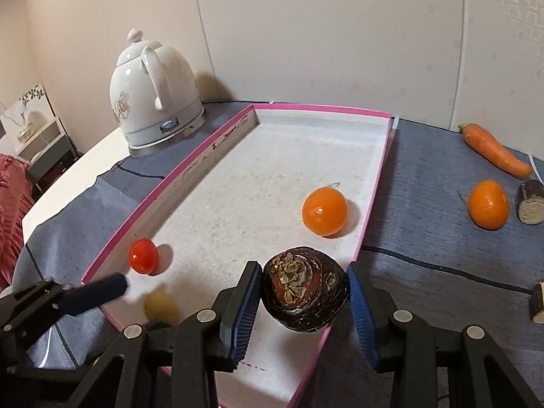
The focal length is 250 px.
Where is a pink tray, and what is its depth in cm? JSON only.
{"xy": [227, 208], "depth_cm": 22.5}
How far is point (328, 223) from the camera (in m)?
0.173
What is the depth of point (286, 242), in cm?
19.0
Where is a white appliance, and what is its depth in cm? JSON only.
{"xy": [156, 110], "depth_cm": 30.2}
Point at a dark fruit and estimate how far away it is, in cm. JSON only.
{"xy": [305, 286], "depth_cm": 10.5}
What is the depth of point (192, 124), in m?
0.361
